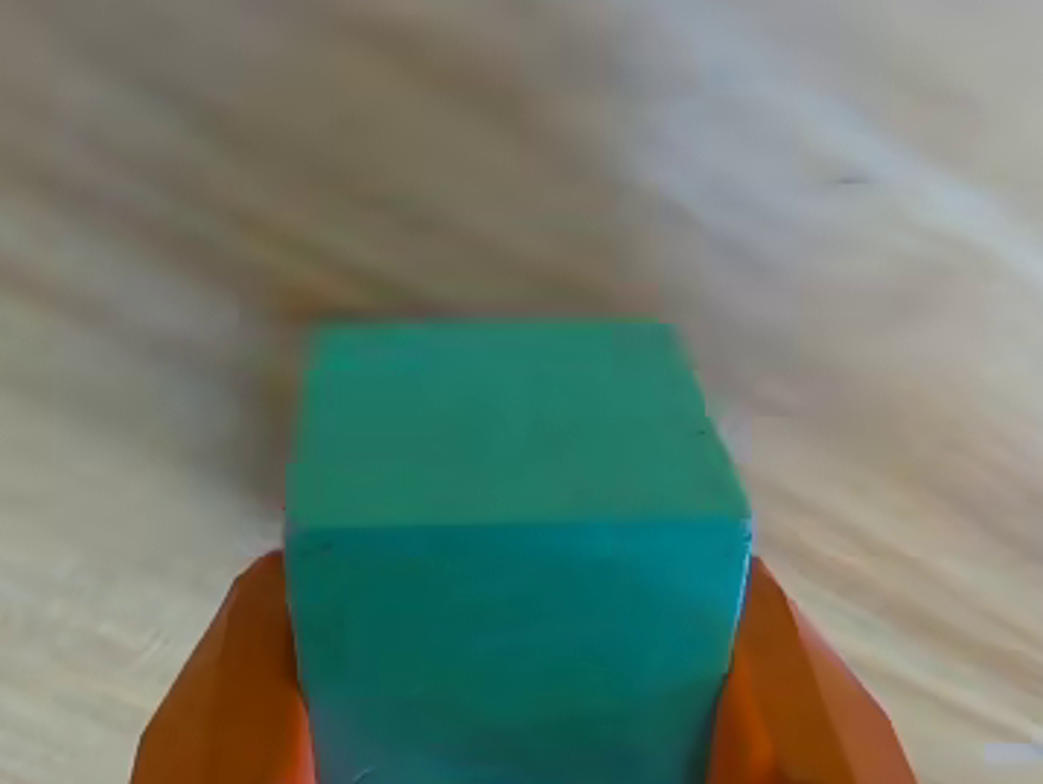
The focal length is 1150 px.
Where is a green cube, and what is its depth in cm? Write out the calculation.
Position in the image: (505, 566)
Endpoints: (286, 579), (747, 579)
Apparent span = 747 - 286 = 461 px
Real span ≈ 4.1 cm
Distance = focal length × real span / apparent span = 1150 × 4.1 / 461 = 10.2 cm
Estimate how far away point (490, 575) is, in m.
0.10
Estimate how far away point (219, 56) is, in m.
0.12
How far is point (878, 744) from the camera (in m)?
0.10
